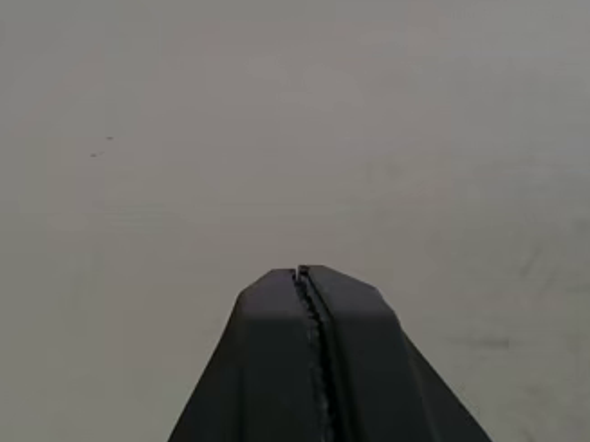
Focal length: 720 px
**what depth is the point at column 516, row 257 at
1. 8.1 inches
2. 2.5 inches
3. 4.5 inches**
1

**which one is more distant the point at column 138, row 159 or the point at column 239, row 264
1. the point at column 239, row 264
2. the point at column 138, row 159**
2

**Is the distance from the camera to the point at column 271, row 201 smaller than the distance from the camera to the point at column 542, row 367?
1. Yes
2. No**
2

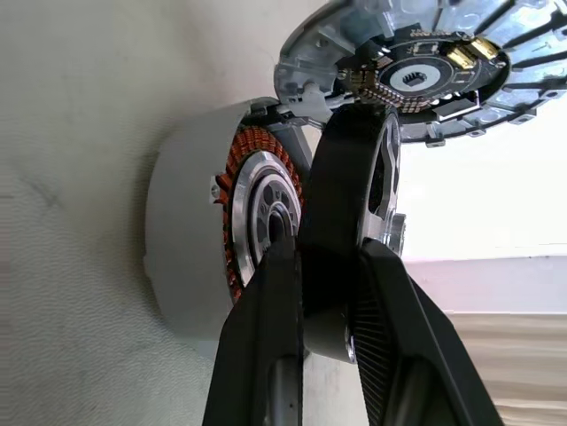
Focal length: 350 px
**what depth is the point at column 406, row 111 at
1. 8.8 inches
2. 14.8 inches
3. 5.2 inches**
3

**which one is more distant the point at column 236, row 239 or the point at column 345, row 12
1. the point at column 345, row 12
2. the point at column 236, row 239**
2

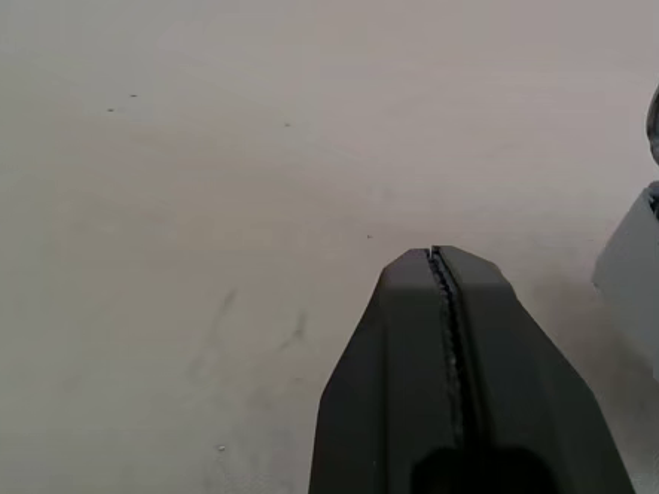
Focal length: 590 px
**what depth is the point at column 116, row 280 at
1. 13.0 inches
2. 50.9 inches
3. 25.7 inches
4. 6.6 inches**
4

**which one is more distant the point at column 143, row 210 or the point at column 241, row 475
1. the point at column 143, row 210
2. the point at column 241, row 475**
1

